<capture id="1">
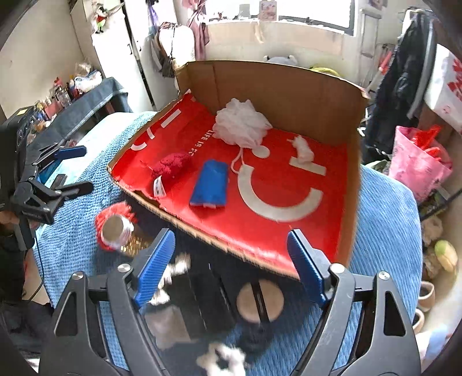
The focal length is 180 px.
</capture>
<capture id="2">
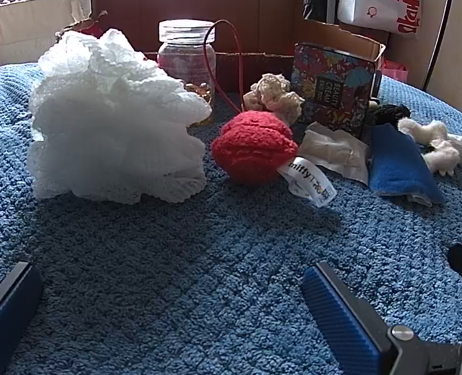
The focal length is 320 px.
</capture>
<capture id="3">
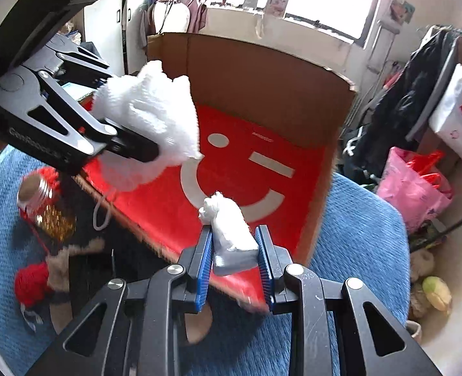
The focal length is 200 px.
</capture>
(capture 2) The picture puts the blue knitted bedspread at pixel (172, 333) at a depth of 0.09 metres.
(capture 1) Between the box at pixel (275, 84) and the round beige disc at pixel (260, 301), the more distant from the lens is the box.
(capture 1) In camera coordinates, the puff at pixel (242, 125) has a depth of 0.29 metres.
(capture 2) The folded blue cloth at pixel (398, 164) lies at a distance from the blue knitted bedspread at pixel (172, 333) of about 0.17 metres.
